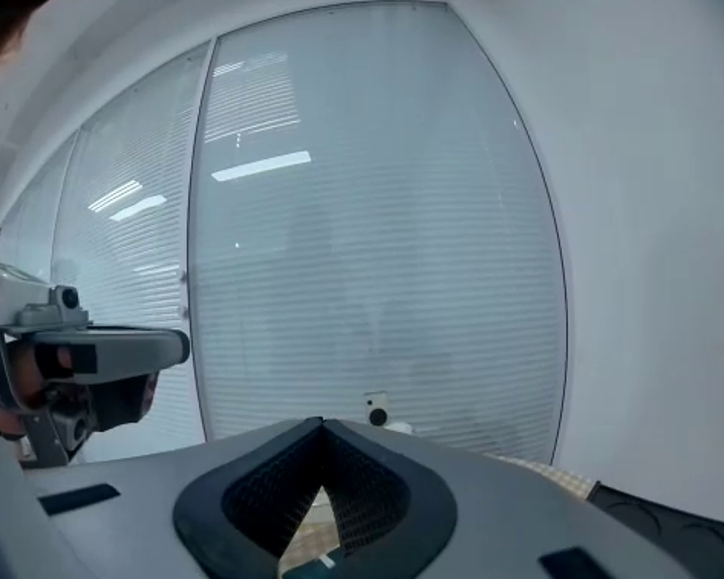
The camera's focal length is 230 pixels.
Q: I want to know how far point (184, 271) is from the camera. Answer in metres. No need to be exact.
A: Close to 0.55 m.
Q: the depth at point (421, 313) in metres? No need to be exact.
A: I'd say 0.58 m.
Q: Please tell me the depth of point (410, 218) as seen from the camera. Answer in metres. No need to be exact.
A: Depth: 0.60 m.
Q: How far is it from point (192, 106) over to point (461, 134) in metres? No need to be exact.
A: ~0.94 m
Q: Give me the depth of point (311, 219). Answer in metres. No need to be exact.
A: 0.59 m or so.
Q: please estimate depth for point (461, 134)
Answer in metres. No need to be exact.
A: Estimated at 0.61 m.
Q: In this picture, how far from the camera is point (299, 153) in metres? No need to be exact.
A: Maybe 0.60 m.
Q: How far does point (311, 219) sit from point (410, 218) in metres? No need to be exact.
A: roughly 0.26 m
